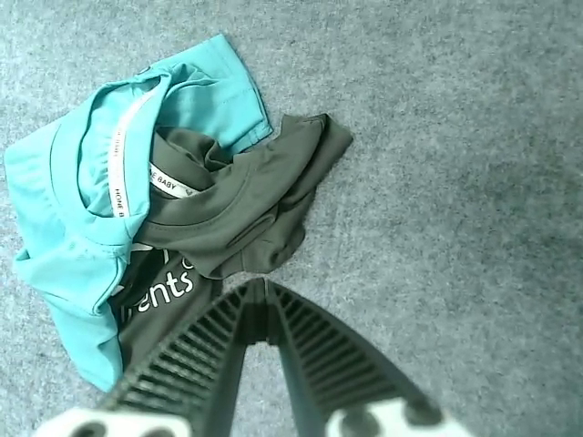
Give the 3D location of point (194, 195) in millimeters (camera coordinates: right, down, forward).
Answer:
(-63, -16, 269)

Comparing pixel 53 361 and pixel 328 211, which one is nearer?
pixel 328 211

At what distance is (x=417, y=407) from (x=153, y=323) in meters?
0.239

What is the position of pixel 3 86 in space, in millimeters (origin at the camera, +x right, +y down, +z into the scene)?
(-272, -127, 388)

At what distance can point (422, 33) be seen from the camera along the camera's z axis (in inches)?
11.44

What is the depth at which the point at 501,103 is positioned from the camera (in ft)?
0.890

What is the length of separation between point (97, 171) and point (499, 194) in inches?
10.17

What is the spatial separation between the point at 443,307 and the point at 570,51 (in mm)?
184

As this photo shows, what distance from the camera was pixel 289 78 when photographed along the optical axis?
1.024 ft

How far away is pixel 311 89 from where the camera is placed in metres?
0.306

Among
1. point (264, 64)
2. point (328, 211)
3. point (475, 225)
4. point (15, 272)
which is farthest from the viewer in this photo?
point (15, 272)

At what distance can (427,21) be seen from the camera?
29.1 cm

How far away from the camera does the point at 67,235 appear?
26.5cm

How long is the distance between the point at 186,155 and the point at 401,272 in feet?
0.533

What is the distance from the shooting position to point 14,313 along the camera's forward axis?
0.350 meters

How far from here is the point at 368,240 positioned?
28.2 centimetres

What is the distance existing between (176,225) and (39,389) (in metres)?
0.200

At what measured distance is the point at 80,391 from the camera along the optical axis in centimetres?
32.7

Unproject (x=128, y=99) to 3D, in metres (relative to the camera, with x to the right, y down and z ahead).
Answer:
(-0.113, -0.084, 0.290)

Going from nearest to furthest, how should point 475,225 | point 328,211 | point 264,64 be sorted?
point 475,225
point 328,211
point 264,64

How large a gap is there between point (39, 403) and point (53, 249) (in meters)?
0.154

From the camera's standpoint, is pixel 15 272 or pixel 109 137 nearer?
pixel 109 137

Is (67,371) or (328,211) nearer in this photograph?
(328,211)
